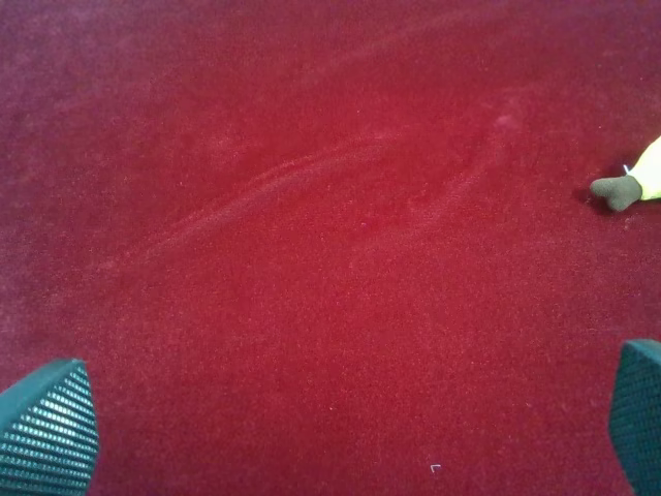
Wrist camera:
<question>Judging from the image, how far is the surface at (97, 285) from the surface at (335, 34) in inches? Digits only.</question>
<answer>11.9</answer>
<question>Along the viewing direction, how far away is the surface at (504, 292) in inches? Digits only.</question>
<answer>16.2</answer>
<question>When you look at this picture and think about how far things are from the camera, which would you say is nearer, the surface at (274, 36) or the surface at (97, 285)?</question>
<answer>surface at (97, 285)</answer>
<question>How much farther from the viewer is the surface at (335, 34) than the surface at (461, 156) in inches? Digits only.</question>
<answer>3.4</answer>
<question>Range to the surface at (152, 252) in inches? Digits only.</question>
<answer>17.3</answer>
